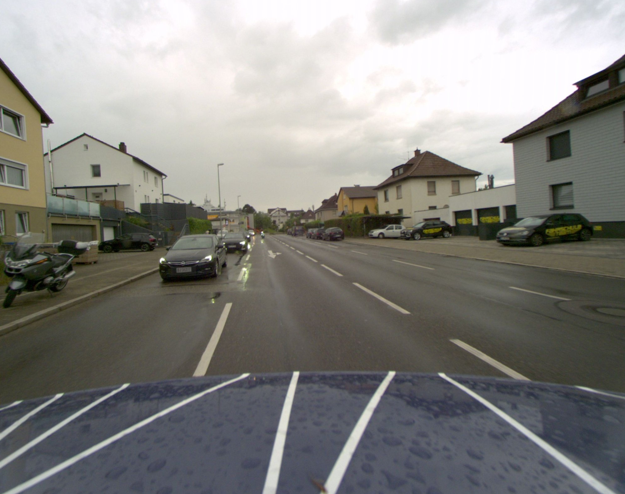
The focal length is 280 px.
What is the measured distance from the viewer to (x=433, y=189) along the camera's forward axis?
32755 millimetres

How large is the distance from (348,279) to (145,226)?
25914 mm

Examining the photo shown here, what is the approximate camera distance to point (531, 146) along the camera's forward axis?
59.0 feet

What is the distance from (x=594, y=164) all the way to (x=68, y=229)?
104ft

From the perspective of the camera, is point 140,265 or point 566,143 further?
point 566,143

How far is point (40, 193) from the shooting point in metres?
15.9

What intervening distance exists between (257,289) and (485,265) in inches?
337

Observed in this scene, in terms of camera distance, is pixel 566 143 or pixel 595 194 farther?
pixel 566 143

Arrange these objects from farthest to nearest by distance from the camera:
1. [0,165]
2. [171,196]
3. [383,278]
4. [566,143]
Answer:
[171,196]
[566,143]
[0,165]
[383,278]

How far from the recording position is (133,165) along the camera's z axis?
28215mm

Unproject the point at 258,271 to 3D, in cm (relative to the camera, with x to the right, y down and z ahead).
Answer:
(-219, 94, 1119)

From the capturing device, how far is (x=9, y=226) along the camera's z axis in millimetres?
13793

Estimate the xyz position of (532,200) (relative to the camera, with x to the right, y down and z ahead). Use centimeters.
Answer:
(1358, -294, 1831)

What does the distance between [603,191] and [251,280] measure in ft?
57.8

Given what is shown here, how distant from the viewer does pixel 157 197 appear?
34532 millimetres

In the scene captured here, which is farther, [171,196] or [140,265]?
[171,196]

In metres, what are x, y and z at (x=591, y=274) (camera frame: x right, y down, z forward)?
(7.75, 0.74, 8.45)

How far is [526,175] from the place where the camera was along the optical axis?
1855 centimetres

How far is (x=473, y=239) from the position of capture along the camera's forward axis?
70.8ft

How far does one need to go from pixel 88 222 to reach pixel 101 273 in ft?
43.8

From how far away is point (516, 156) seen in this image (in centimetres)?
1895

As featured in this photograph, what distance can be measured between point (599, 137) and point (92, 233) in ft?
107

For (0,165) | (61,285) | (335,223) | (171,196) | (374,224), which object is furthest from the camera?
(171,196)
